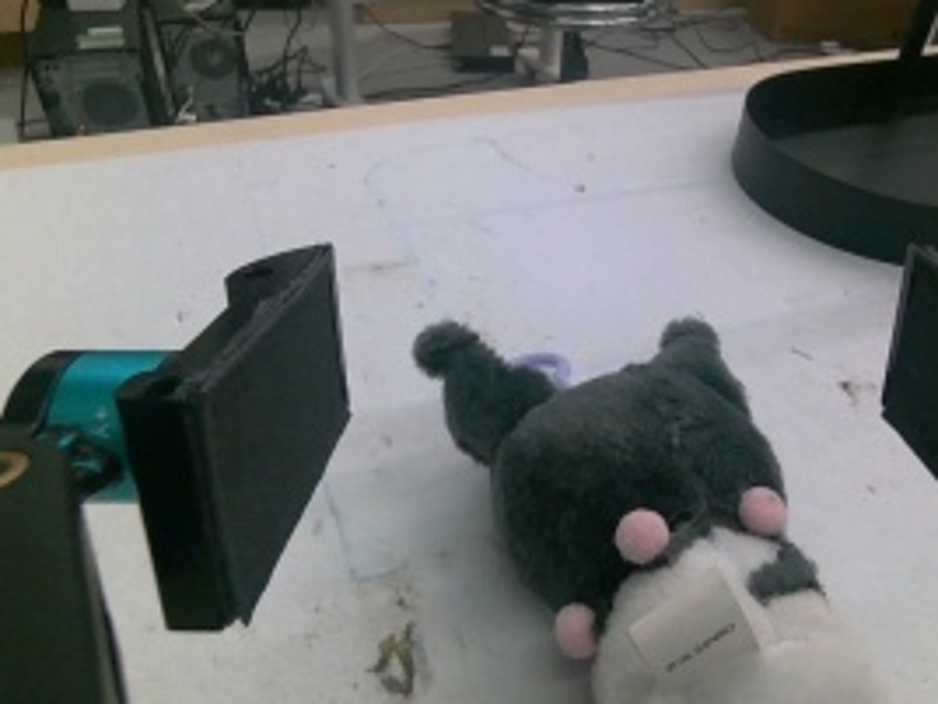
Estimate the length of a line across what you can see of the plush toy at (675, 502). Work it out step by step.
True size: about 6.1 cm
Edges: (523, 575), (773, 456)
Size in the image = sqrt((773 - 523)^2 + (575 - 456)^2) = 277 px
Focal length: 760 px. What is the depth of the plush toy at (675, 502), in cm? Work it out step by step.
Distance = focal length * true size / size in the image = 760 * 6.1 / 277 = 16.7 cm
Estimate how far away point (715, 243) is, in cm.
32.7
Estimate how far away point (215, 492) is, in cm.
7.1
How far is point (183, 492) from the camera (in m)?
0.07
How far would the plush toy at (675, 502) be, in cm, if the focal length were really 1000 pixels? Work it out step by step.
Distance = focal length * true size / size in the image = 1000 * 6.1 / 277 = 22.0 cm
